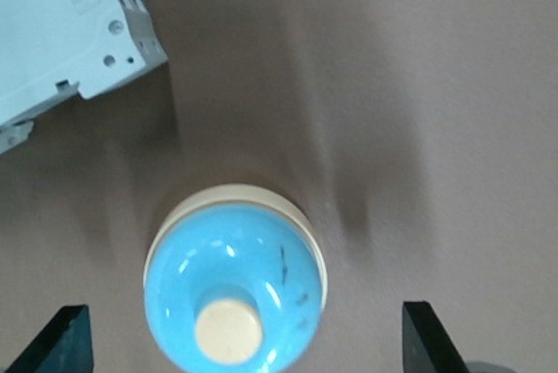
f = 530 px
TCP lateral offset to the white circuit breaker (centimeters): left: 6.4
